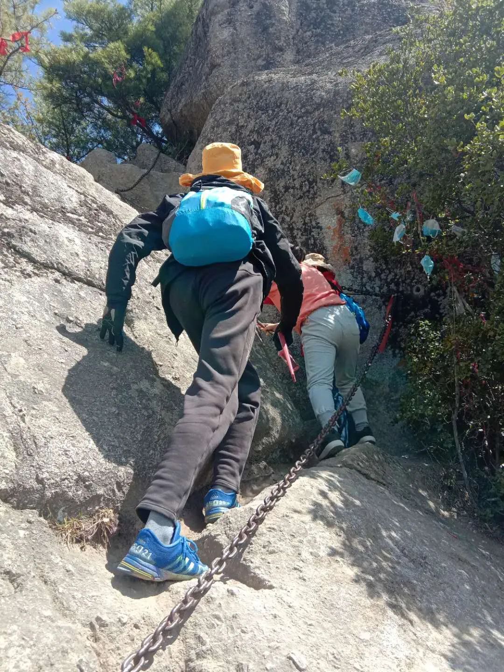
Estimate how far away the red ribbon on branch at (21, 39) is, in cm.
899.2
